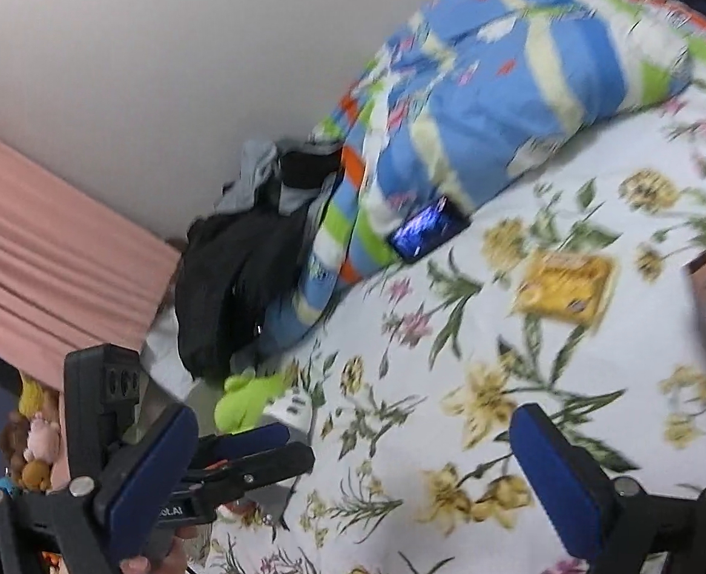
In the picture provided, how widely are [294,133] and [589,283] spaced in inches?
43.54

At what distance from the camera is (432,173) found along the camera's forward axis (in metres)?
0.613

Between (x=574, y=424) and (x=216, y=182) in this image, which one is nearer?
(x=574, y=424)

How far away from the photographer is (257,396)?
74.6cm

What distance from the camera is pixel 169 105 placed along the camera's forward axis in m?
1.116

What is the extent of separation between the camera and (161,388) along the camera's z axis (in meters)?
1.311

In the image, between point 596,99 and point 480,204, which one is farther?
point 480,204

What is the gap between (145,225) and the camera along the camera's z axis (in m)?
1.564

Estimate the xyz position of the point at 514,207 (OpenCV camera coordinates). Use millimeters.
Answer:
(266, -133, 564)

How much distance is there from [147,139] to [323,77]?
0.732 metres

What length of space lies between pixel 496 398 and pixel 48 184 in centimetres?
188.6

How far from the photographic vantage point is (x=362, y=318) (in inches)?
30.44

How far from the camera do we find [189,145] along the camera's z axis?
1258mm

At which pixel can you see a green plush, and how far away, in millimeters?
[247, 393], 755 millimeters

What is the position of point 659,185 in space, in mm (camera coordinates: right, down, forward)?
(403, -138, 351)

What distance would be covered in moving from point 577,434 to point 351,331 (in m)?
0.527

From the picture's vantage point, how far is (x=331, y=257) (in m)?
0.795

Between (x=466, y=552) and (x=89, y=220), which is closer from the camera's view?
(x=466, y=552)
